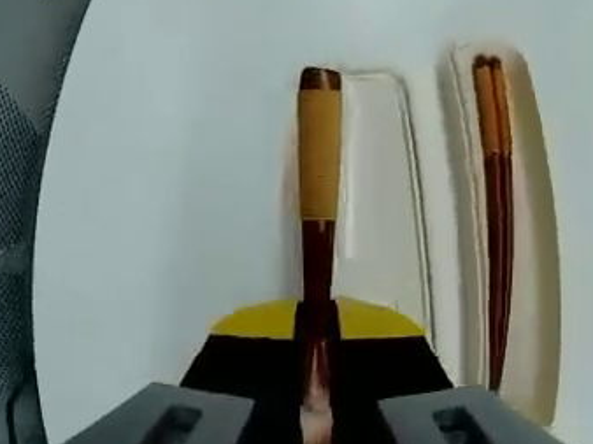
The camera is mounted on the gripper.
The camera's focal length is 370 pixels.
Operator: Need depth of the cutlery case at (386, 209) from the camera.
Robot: ~189 mm
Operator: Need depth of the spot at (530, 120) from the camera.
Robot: ~173 mm
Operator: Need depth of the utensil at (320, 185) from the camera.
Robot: ~130 mm
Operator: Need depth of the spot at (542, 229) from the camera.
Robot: ~173 mm
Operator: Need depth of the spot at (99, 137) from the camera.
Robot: ~192 mm
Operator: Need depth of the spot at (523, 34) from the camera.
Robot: ~197 mm
